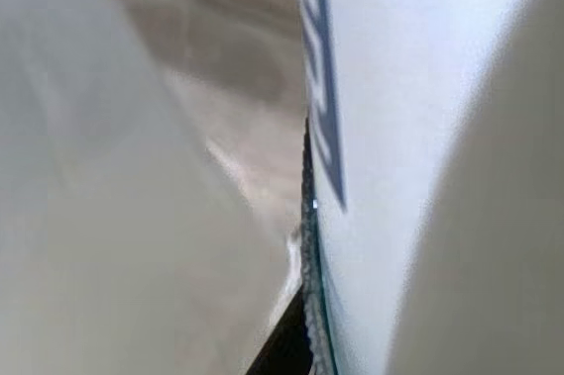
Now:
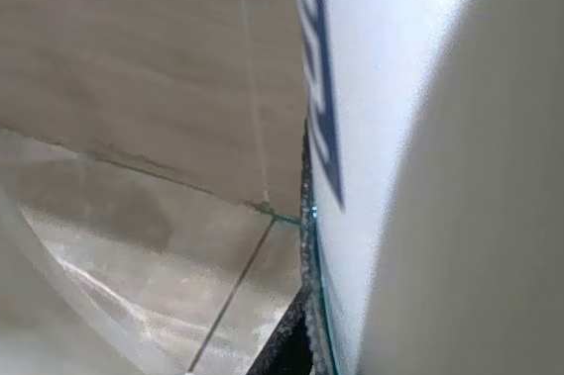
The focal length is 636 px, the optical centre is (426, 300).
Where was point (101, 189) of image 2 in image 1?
[207, 35]
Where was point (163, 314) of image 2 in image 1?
[264, 171]
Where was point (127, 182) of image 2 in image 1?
[237, 30]
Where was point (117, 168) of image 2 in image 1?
[227, 15]
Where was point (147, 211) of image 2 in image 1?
[257, 62]
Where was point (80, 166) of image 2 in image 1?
[186, 10]
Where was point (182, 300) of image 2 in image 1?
[288, 158]
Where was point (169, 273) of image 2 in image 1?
[276, 129]
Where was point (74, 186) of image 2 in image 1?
[177, 30]
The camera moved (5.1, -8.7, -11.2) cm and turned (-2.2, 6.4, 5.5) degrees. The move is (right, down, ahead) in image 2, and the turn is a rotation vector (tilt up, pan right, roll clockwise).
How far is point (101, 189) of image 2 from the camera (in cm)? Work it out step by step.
Same point in image 1: (207, 35)
Lens distortion: small
Corrected for the turn = (207, 35) rotated by (2.2, -6.4, -5.5) degrees = (92, 19)
Disparity in y = 19 − 189 = -170 px
Pixels from centre = 19 − 300 = -281 px
Depth = (focal length × move down − pixels from centre × move ahead) / disparity = (636 × (-8.7) − (-281) × (-11.2)) / (-170) = (-5533.2 − 3147.2) / (-170) = -8680.4 / (-170) = 51.1 cm
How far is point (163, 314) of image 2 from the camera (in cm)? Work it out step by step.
Same point in image 1: (264, 171)
Lens distortion: small
Corrected for the turn = (264, 171) rotated by (2.2, -6.4, -5.5) degrees = (171, 161)
Disparity in y = 161 − 314 = -153 px
Pixels from centre = 161 − 300 = -139 px
Depth = (focal length × move down − pixels from centre × move ahead) / disparity = (636 × (-8.7) − (-139) × (-11.2)) / (-153) = (-5533.2 − 1556.8) / (-153) = -7090 / (-153) = 46.3 cm
